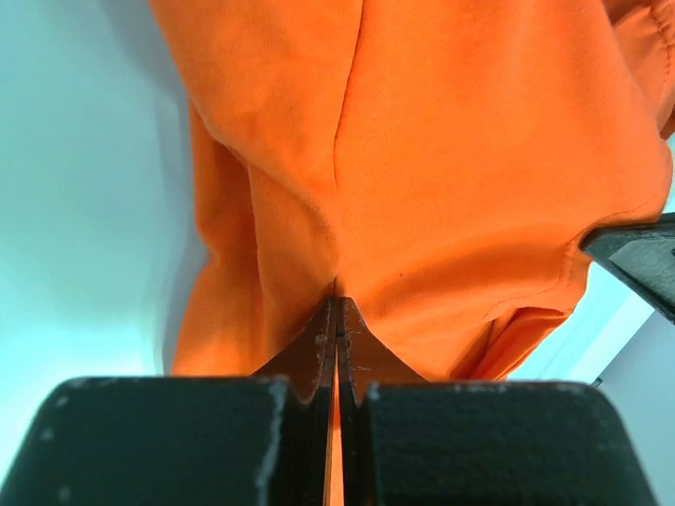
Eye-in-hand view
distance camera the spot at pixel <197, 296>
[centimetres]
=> 12.8 centimetres.
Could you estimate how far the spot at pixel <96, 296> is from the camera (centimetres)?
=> 11.1 centimetres.
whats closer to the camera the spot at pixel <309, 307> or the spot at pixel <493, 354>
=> The spot at pixel <309, 307>.
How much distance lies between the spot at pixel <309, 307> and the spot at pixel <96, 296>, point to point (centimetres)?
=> 6.0 centimetres.
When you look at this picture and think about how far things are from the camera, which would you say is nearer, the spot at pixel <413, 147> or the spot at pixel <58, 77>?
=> The spot at pixel <58, 77>.
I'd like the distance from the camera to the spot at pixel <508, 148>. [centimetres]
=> 14.4 centimetres.
